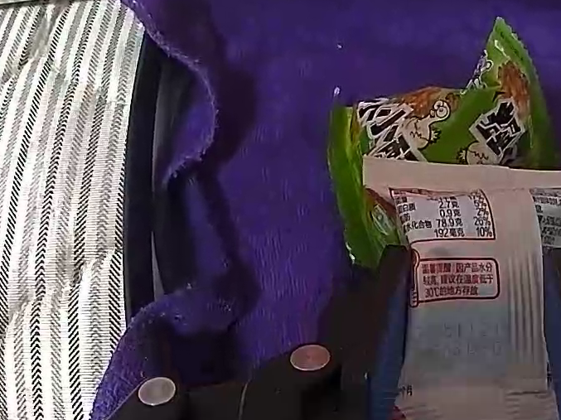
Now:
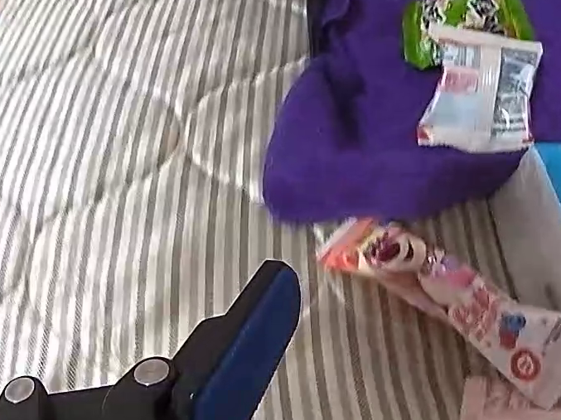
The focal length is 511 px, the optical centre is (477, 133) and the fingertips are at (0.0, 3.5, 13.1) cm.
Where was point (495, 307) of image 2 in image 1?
out of view
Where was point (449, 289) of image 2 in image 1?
out of view
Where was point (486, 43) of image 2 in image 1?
[497, 185]
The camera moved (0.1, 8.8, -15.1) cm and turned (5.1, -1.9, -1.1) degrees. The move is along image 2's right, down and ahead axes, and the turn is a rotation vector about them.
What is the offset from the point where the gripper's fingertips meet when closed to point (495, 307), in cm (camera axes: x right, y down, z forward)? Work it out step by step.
Match in image 1: out of view, so can't triangulate
Estimated depth ~ 19.6 cm
Right of the camera ~ 0.7 cm
Down from the camera ~ 7.0 cm
From the fingertips = (right, down, depth) - fingertips = (0.7, 7.0, 19.6) - (0.0, 3.5, 13.1) = (0.7, 3.5, 6.5) cm
If I closed now, would that point be between the fingertips? no
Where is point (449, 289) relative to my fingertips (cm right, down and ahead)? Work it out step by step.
Match in image 1: out of view, so can't triangulate
Estimated depth ~ 20.3 cm
Right of the camera ~ -1.1 cm
Down from the camera ~ 6.4 cm
From the fingertips = (right, down, depth) - fingertips = (-1.1, 6.4, 20.3) - (0.0, 3.5, 13.1) = (-1.1, 2.9, 7.2) cm
If I closed now, would that point be between the fingertips? no
